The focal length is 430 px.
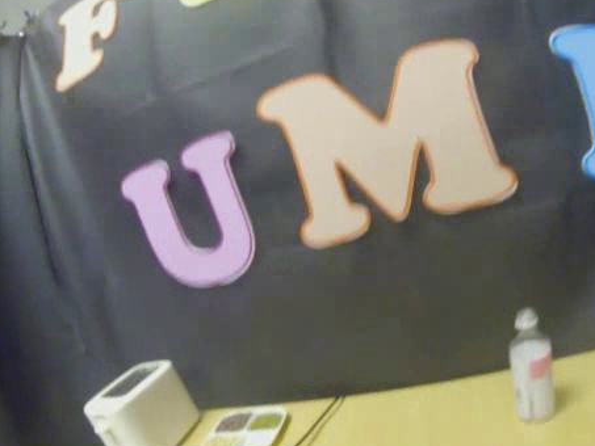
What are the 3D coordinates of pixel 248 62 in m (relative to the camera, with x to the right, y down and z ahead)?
(-0.097, -0.328, 0.704)

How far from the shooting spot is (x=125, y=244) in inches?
32.28

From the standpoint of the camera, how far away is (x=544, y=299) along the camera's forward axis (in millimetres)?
623

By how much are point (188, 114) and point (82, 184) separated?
29.5cm

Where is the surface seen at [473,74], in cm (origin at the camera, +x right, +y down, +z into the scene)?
(26.5, -28.5, 59.9)

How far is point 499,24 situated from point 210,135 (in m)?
0.538

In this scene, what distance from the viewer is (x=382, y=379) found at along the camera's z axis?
73.1cm

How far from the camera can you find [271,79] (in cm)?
69.7

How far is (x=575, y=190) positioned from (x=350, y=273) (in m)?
0.420

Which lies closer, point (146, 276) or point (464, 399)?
point (464, 399)

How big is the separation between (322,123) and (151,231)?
1.298 ft

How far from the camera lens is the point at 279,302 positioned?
760mm

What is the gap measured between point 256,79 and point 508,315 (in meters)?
0.646

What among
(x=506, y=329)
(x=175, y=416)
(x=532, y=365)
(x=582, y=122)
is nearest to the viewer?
(x=532, y=365)

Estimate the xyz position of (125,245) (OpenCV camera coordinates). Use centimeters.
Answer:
(-35.8, 4.0, 82.1)

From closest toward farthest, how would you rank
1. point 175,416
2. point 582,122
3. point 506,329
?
point 582,122 < point 506,329 < point 175,416

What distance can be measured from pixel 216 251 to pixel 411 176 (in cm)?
37.9

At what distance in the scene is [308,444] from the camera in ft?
2.081

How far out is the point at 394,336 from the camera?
710 mm

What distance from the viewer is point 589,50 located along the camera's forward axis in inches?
20.75

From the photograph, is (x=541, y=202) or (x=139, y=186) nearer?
(x=541, y=202)

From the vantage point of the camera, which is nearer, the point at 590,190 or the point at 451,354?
the point at 590,190

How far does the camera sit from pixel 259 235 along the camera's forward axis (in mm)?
748
